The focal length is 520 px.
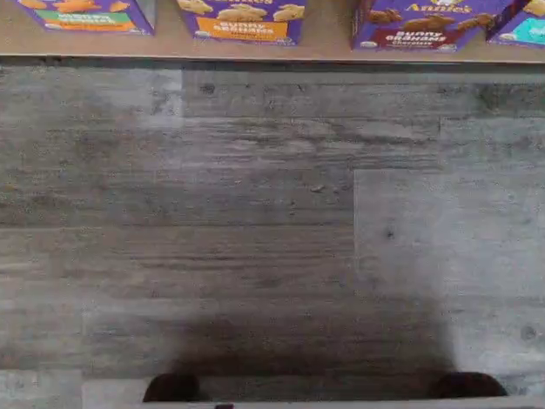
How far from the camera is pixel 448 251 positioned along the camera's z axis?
75.5 cm

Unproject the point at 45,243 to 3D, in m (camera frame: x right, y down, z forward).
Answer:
(-0.320, 0.055, 0.748)

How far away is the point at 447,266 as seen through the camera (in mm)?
754

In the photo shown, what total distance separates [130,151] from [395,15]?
15.89 inches

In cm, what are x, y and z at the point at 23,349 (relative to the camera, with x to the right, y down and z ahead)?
(-34.9, 20.3, 74.2)

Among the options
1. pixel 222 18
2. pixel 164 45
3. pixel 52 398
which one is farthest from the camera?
pixel 52 398

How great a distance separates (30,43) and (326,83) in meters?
0.40

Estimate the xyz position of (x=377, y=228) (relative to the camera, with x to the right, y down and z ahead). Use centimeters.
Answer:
(15.1, 3.5, 75.5)

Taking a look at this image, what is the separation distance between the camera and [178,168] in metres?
0.75

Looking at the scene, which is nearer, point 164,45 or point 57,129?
point 164,45

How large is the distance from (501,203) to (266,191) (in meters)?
0.34

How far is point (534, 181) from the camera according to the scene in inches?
29.93

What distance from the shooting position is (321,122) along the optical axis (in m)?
0.76

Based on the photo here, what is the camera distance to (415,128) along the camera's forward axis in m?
0.76

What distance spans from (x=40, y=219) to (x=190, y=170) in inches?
8.71

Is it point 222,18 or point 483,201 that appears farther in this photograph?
point 483,201

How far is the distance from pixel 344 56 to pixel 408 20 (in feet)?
0.41

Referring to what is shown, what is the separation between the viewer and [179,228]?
2.465ft

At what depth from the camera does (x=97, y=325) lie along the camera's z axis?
745mm

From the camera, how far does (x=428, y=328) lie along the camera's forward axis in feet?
2.46

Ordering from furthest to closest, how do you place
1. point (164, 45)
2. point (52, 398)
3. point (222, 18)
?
1. point (52, 398)
2. point (164, 45)
3. point (222, 18)

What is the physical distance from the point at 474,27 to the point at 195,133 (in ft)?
1.27
